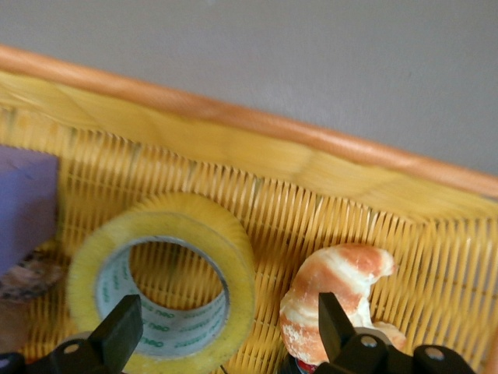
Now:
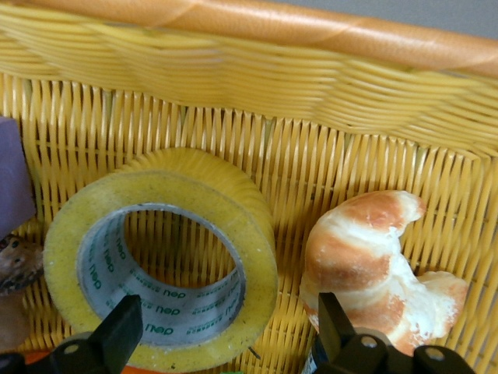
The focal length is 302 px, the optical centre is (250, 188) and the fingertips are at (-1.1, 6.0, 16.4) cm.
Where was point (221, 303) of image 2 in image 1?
[205, 324]
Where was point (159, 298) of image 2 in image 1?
[152, 316]
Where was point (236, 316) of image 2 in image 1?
[218, 333]
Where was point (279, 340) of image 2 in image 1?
[250, 363]
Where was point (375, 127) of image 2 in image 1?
[339, 192]
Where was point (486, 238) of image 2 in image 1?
[420, 286]
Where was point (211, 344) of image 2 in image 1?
[195, 356]
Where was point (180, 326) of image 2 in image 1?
[169, 341]
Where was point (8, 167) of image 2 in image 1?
[44, 193]
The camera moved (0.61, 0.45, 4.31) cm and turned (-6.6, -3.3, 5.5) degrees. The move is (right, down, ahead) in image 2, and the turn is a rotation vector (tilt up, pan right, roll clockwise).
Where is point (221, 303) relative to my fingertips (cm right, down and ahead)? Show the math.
Match in image 1: (205, 324)
Lens distortion: small
Without the rotation = (205, 324) rotated by (6.6, 3.3, -5.5) degrees = (235, 286)
Disparity in y = 286 − 303 = -17 px
Pixels from centre = 286 − 188 = 98 px
Depth = (focal length × move down − pixels from centre × move ahead) ÷ disparity = (302 × 0.45 − 98 × 4.31) ÷ (-17) = (135.9 − 422.38) ÷ (-17) = -286.48 ÷ (-17) = 16.9 cm
Right of the camera = (x − centre x) × depth ÷ focal length = (221 − 250) × 16.9 ÷ 302 = -1.6 cm
Down from the camera = (y − centre y) × depth ÷ focal length = (303 − 188) × 16.9 ÷ 302 = 6.4 cm
Offset = (right, down, depth) − fingertips = (-1.6, 6.4, 16.9) − (-1.1, 6.0, 16.4) = (-0.5, 0.4, 0.5) cm
If I closed now, would that point be between the fingertips? yes
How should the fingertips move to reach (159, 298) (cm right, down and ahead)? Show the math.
Match in image 1: (152, 316)
Lens distortion: small
Without the rotation = (152, 316) rotated by (6.6, 3.3, -5.5) degrees = (185, 283)
Disparity in x = 185 − 159 = 26 px
Pixels from centre = 185 − 250 = -65 px
Depth = (focal length × move right − pixels from centre × move ahead) ÷ disparity = (302 × 0.61 − (-65) × 4.31) ÷ 26 = (184.22 − (-280.15)) ÷ 26 = 464.37 ÷ 26 = 17.9 cm
Right of the camera = (x − centre x) × depth ÷ focal length = (159 − 250) × 17.9 ÷ 302 = -5.4 cm
Down from the camera = (y − centre y) × depth ÷ focal length = (298 − 188) × 17.9 ÷ 302 = 6.5 cm
Offset = (right, down, depth) − fingertips = (-5.4, 6.5, 17.9) − (-1.1, 6.0, 16.4) = (-4.3, 0.5, 1.5) cm
If I closed now, would that point be between the fingertips? maybe
